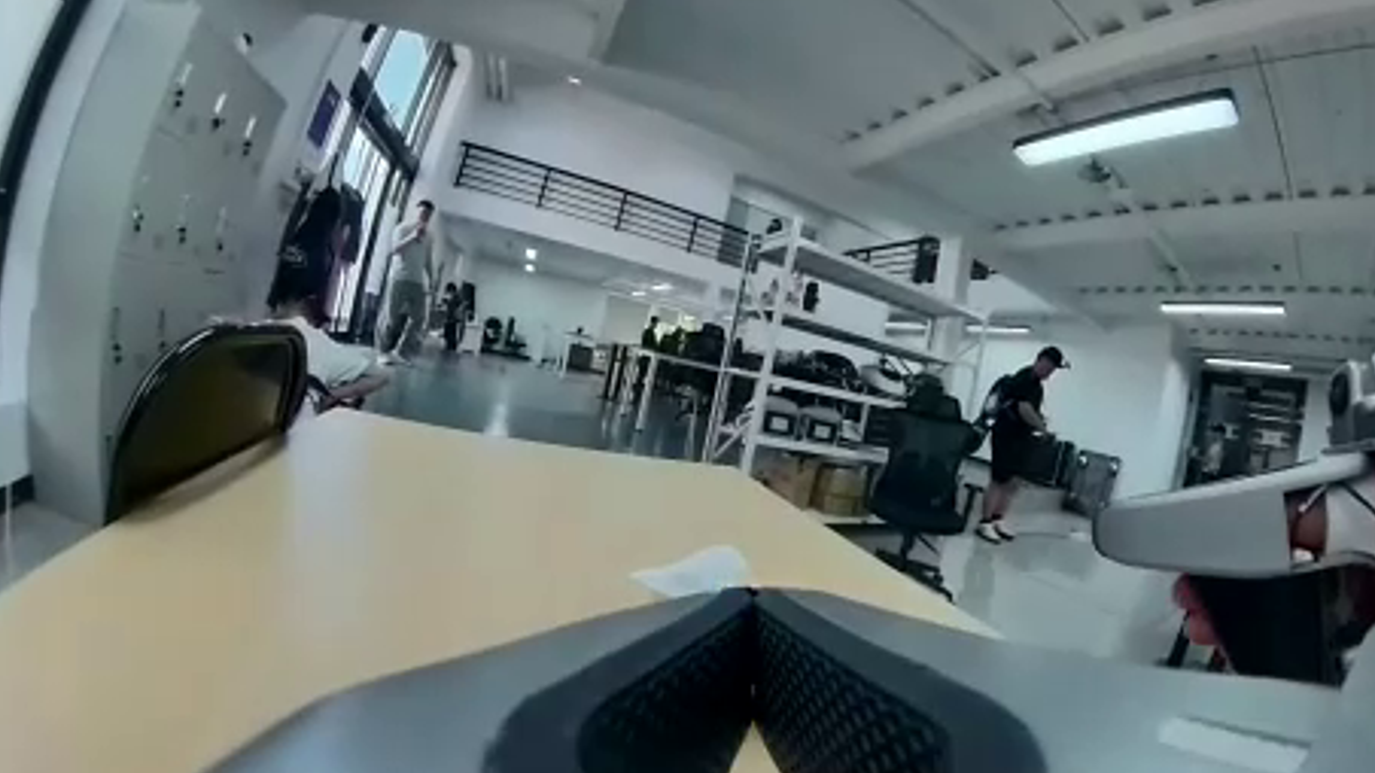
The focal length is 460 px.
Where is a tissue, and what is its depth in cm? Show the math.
Location: (698, 570)
Edges: (643, 587), (743, 561)
Size in the image = √((743 − 643)² + (587 − 561)²) = 103 px
True size ≈ 8.8 cm
Distance = focal length × true size / size in the image = 460 × 8.8 / 103 = 39.3 cm
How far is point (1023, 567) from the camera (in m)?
2.890
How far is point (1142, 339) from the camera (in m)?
4.760
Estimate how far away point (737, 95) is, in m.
2.742
